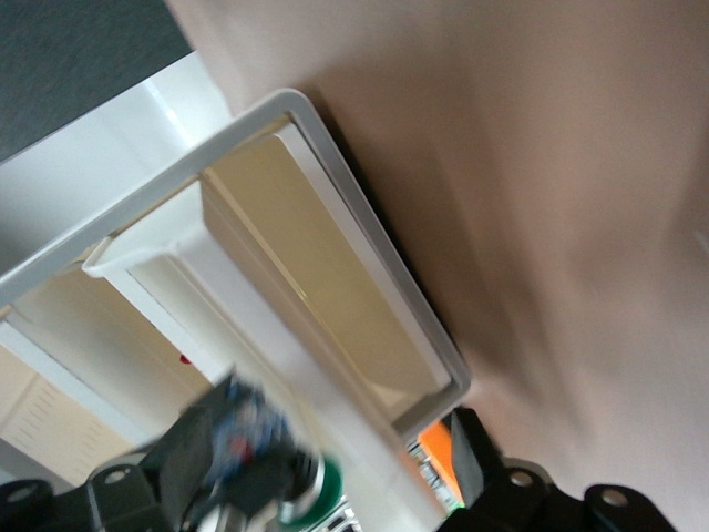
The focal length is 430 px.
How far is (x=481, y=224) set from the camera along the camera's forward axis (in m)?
0.18

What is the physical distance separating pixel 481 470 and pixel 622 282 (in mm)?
67

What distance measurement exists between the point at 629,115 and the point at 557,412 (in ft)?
0.63

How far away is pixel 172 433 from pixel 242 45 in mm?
329

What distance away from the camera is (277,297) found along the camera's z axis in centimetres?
21.7

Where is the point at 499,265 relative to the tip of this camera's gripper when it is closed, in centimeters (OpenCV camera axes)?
(7.2, -6.5, 2.4)

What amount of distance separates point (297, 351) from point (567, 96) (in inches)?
6.42

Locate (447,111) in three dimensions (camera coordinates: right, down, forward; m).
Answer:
(0.031, -0.055, 0.149)

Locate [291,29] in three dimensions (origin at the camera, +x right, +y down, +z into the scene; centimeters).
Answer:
(-3.6, -13.1, 23.1)

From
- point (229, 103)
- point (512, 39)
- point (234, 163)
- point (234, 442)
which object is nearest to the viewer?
point (512, 39)

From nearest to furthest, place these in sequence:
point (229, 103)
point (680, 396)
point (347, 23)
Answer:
point (680, 396)
point (347, 23)
point (229, 103)

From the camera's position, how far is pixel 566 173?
116mm

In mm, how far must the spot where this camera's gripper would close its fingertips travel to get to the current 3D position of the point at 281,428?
77

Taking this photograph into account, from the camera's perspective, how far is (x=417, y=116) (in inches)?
6.73

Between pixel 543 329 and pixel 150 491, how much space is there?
6.26 inches

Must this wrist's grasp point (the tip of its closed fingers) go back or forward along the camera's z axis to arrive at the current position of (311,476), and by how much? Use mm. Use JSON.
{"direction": "forward", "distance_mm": 80}

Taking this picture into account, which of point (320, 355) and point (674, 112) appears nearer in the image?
point (674, 112)

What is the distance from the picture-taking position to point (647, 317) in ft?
0.40

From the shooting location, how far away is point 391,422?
0.38 metres

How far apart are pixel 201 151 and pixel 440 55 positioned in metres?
0.15

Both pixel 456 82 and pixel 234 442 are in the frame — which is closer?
pixel 456 82

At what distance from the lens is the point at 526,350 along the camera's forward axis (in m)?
0.22

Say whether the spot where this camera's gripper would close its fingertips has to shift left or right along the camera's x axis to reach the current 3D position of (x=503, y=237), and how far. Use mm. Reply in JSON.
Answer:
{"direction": "right", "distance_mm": 68}

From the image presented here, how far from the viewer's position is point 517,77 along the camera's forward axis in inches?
4.32

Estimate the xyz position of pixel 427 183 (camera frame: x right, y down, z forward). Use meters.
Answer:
(0.033, -0.041, 0.202)

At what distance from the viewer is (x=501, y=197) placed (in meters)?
0.15

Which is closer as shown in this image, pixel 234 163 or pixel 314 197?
pixel 234 163
